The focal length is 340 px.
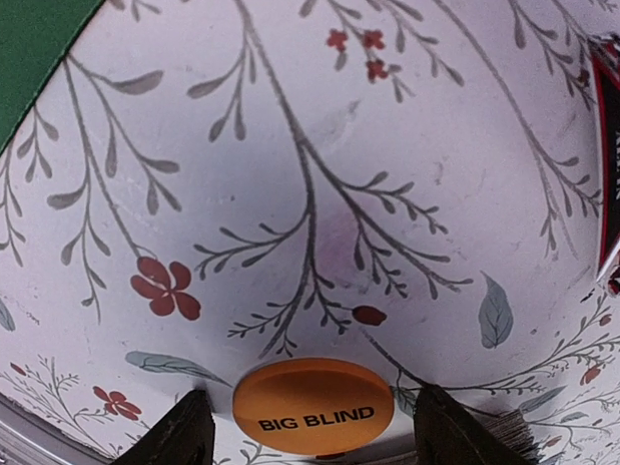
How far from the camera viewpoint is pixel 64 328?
82 millimetres

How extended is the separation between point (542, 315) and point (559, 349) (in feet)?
0.075

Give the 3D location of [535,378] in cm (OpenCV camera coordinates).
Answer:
(7.8, 5.0, 9.3)

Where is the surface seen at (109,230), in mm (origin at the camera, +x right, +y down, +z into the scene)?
(-45, 0, 68)

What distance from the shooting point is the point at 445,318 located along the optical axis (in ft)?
0.258

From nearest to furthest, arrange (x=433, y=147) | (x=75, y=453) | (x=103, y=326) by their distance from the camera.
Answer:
(x=433, y=147) → (x=103, y=326) → (x=75, y=453)

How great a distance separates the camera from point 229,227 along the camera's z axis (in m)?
0.068

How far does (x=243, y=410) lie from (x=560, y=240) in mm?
99

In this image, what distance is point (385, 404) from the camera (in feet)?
0.295

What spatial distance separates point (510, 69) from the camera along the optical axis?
0.174 ft

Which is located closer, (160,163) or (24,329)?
(160,163)

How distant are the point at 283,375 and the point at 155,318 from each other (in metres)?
0.036

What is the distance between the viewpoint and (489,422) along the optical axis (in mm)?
103

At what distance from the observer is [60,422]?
0.109m

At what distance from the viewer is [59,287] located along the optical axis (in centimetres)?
7.5

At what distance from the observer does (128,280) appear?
7.4cm

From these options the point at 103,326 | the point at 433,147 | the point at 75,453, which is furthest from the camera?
the point at 75,453

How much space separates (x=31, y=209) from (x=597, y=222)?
5.68 inches

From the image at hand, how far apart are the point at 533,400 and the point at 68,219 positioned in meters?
0.159

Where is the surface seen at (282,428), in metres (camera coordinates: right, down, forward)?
(-0.008, 0.061, 0.094)

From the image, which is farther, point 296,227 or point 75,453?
point 75,453

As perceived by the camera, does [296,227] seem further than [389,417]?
No

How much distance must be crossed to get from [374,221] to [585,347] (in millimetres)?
96
